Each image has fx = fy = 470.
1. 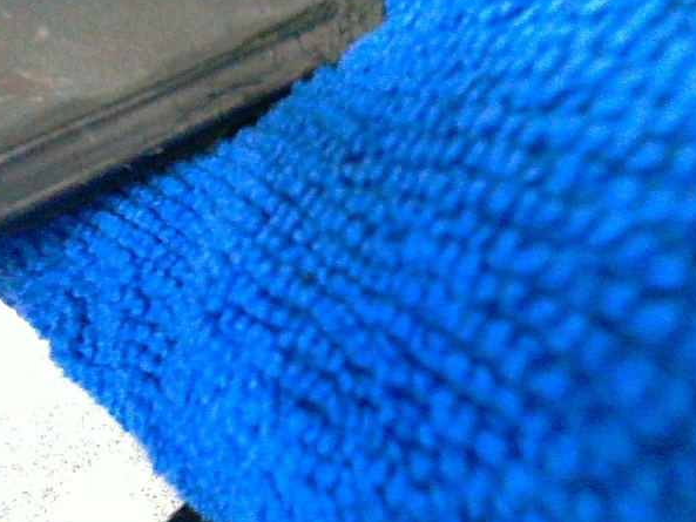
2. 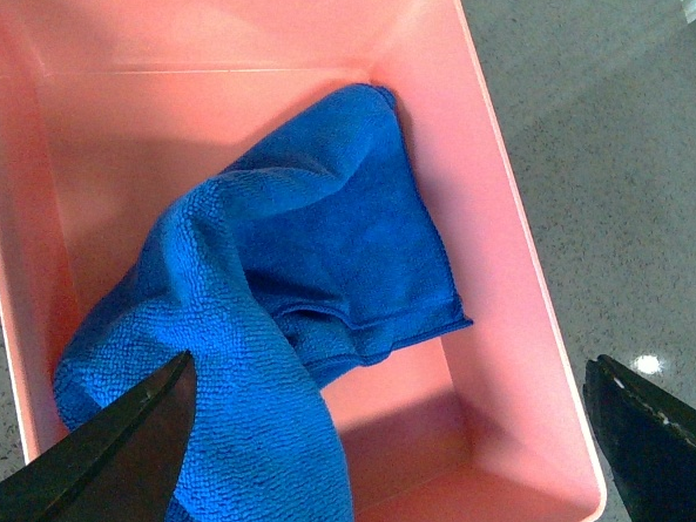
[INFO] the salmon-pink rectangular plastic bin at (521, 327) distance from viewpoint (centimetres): 24.5
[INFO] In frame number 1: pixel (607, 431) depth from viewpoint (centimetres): 3.3
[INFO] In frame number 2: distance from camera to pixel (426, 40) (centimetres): 26.7
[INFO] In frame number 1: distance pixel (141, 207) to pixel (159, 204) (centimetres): 0.3
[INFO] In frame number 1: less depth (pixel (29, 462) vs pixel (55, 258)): pixel (55, 258)
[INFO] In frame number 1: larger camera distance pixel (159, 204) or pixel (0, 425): pixel (0, 425)
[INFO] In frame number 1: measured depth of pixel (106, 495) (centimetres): 38.3
